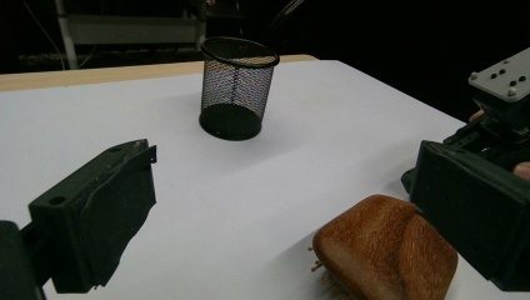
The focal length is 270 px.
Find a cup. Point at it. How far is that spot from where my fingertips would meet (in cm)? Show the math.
Where the fingertips would meet: pixel (289, 154), depth ~ 11.2 cm
Cup: pixel (233, 103), depth ~ 30.5 cm
Ahead = object depth - fingertip depth = 30.5 - 11.2 = 19.3 cm
Right of the fingertips ~ -4.6 cm
Down from the fingertips ~ -5.5 cm
Straight-line distance = sqrt(ahead**2 + right**2 + down**2) = sqrt(19.3**2 + (-4.6)**2 + (-5.5)**2) = 20.6 cm
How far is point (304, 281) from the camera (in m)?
0.208
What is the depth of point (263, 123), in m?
0.383
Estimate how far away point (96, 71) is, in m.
0.449
